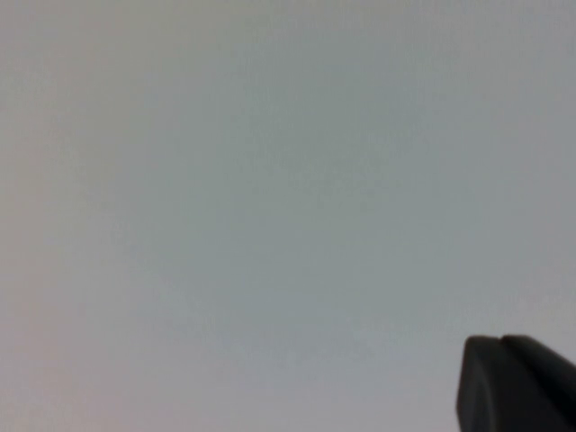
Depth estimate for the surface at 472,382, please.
Looks like 10.8 cm.

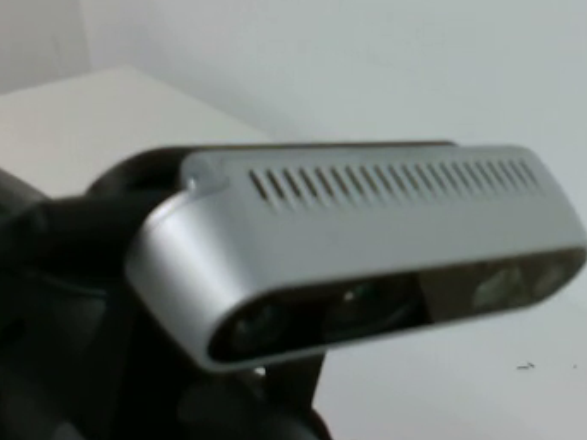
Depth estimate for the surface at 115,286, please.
Looks like 18.8 cm.

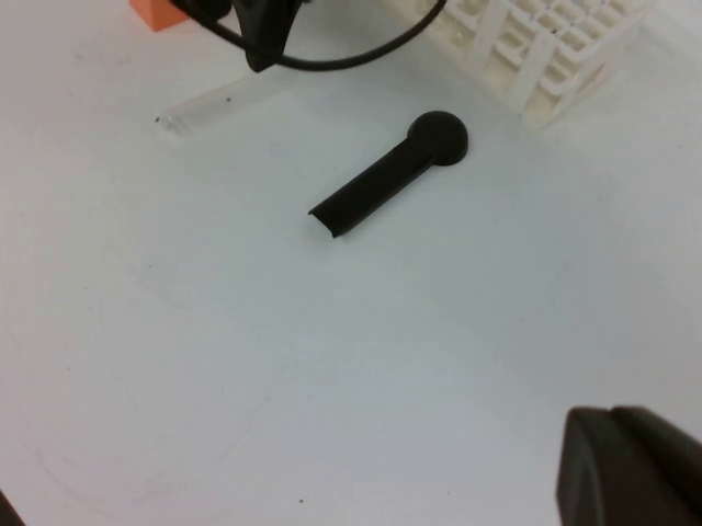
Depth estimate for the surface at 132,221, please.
Looks like 40.0 cm.

